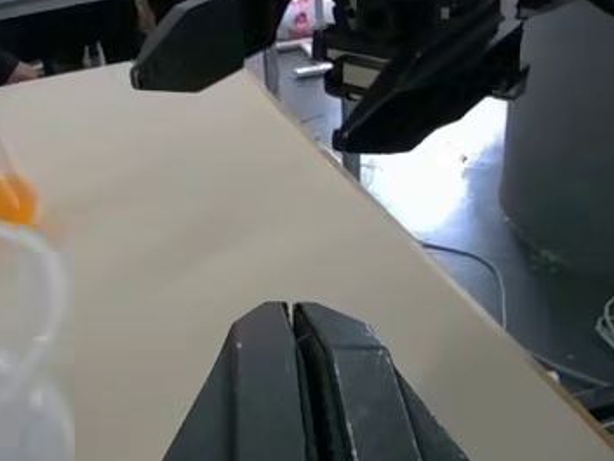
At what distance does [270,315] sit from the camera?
0.084 metres

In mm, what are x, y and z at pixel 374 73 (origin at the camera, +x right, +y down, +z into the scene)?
(22, -52, 237)

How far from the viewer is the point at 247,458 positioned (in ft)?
0.199

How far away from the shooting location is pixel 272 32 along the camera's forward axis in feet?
0.834

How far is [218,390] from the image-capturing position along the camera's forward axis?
0.235ft

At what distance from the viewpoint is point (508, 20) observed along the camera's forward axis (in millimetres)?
242

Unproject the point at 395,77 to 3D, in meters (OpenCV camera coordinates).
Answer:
(0.025, -0.044, 0.205)

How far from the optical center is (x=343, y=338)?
80 mm

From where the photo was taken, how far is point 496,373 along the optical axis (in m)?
0.284

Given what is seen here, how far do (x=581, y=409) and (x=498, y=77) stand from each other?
0.128m

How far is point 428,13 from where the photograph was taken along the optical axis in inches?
8.91

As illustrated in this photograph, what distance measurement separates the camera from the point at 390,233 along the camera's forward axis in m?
0.386

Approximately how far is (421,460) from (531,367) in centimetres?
23.7

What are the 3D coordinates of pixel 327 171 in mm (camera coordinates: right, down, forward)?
(12, -38, 458)
